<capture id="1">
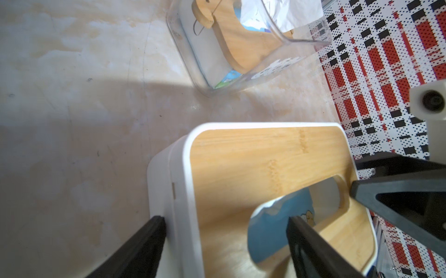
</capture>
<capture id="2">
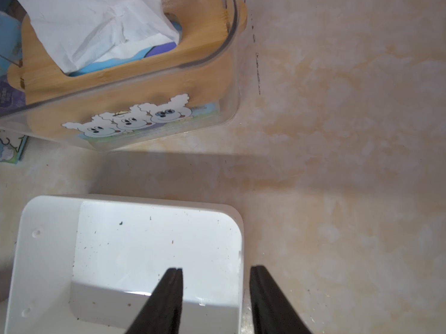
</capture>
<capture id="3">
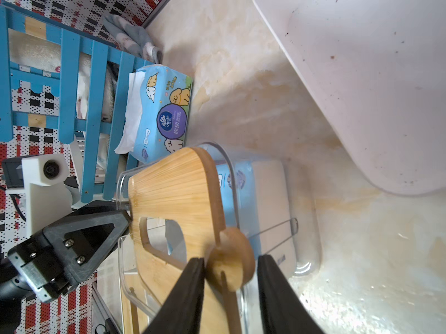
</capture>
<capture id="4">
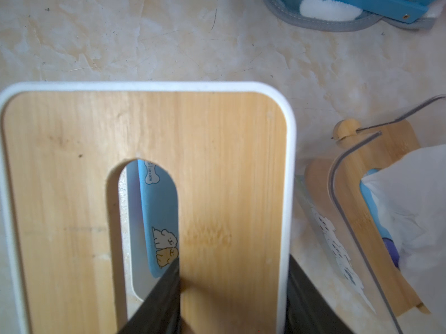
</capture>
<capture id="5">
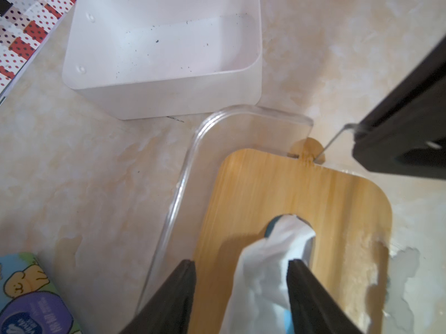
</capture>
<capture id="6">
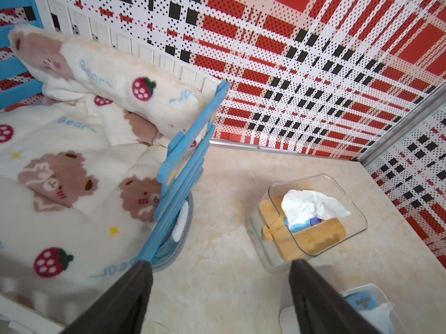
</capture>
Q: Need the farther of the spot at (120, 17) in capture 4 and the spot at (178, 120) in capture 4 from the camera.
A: The spot at (120, 17) in capture 4
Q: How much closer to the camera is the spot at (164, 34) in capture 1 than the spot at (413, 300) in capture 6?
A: 9.1 inches
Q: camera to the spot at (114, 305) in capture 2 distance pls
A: 7.8 inches
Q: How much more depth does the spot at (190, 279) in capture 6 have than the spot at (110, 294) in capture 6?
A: 8.8 inches
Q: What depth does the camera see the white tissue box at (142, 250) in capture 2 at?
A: 7.9 inches
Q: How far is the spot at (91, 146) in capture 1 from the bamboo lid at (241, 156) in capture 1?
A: 4.5 inches
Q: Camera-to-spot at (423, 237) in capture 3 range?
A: 4.7 inches
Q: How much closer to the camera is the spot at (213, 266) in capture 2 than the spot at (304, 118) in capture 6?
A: 15.1 inches
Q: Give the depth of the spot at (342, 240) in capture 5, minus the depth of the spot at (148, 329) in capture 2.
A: 1.7 inches
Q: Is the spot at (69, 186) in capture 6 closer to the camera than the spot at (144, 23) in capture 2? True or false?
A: False
